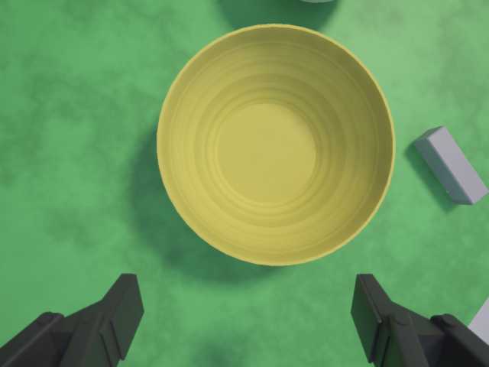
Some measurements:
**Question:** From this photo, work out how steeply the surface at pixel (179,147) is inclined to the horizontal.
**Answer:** Roughly 56 degrees

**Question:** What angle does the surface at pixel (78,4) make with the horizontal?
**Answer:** Roughly 0 degrees

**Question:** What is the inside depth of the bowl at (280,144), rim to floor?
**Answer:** Roughly 4.3 cm

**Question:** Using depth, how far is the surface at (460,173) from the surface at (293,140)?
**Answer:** Roughly 11.5 cm

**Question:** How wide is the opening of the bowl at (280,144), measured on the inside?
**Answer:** Roughly 12.9 cm

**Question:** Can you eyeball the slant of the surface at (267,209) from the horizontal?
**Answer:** Roughly 47 degrees

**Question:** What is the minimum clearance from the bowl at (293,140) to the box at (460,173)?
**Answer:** Roughly 4.9 cm

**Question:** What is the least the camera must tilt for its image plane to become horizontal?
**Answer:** Roughly 5 degrees

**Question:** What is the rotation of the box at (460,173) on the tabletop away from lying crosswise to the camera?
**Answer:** Roughly 54 degrees

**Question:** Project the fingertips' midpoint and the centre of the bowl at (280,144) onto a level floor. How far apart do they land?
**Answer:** Roughly 7.2 cm

